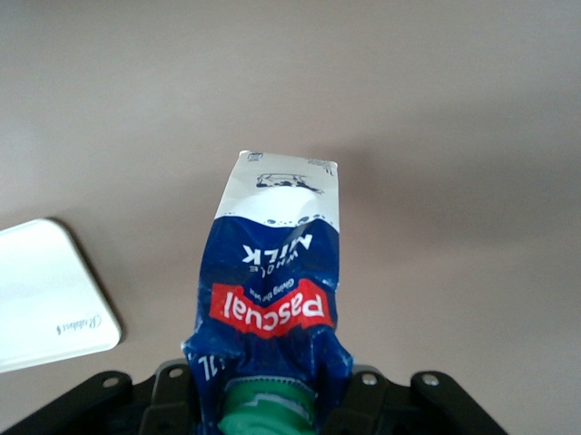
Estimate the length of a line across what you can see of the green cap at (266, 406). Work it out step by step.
True size ≈ 2.8 cm
Opposite edges: (222, 406), (314, 406)
Size in pixels = 314 - 222 = 92 px
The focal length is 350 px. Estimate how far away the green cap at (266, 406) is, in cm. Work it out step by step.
Depth = focal length * true size / size in pixels = 350 * 2.8 / 92 = 10.7 cm
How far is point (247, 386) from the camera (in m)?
0.107
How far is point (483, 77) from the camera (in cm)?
36.1
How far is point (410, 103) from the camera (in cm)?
37.9
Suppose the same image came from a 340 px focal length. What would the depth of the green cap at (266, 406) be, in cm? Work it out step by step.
Depth = focal length * true size / size in pixels = 340 * 2.8 / 92 = 10.3 cm
